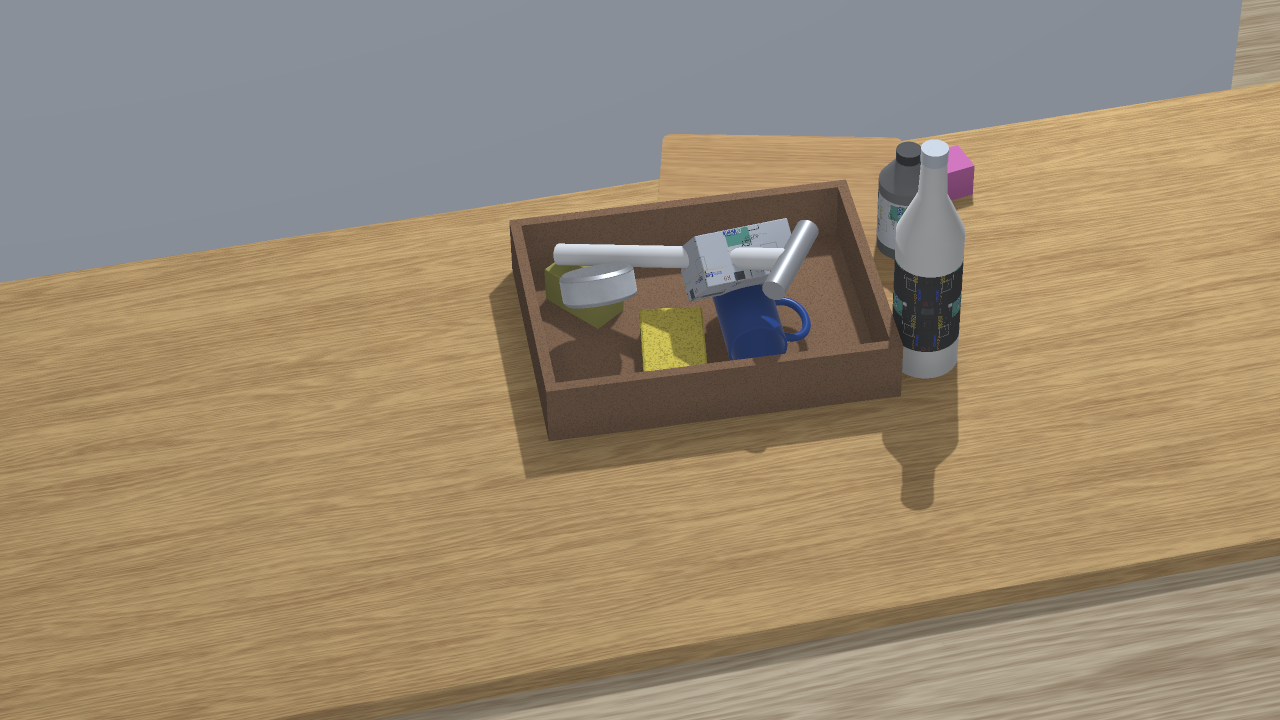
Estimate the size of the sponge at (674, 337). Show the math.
Actual size ≈ 7.1 cm
Edges: (641, 340), (704, 336)
Apparent size = √((704 - 641)² + (340 - 336)²) = 63 px
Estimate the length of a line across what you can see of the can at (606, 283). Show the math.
Actual size ≈ 8.3 cm
Edges: (561, 291), (634, 279)
Apparent size = √((634 - 561)² + (291 - 279)²) = 74 px
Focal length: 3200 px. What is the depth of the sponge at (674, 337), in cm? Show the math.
Depth = focal length × actual size / apparent size = 3200 × 7.1 / 63 = 360.6 cm
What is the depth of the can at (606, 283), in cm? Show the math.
Depth = focal length × actual size / apparent size = 3200 × 8.3 / 74 = 358.9 cm
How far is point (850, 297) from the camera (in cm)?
371.9
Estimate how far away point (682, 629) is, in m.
3.341
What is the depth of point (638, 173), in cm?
435.5
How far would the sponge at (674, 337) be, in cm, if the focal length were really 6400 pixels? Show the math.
Depth = focal length × actual size / apparent size = 6400 × 7.1 / 63 = 721.3 cm
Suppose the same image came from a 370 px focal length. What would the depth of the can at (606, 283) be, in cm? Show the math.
Depth = focal length × actual size / apparent size = 370 × 8.3 / 74 = 41.5 cm
